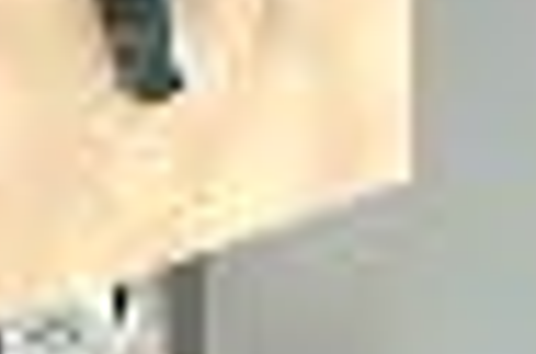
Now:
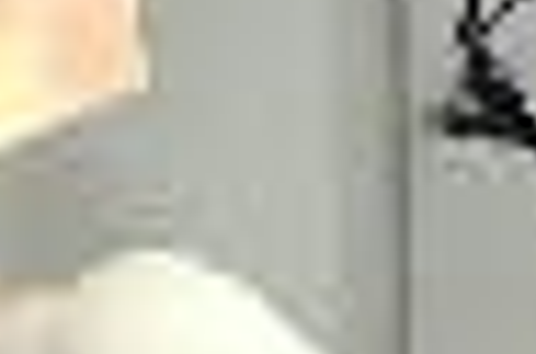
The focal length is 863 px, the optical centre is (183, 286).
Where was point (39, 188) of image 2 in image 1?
[287, 275]
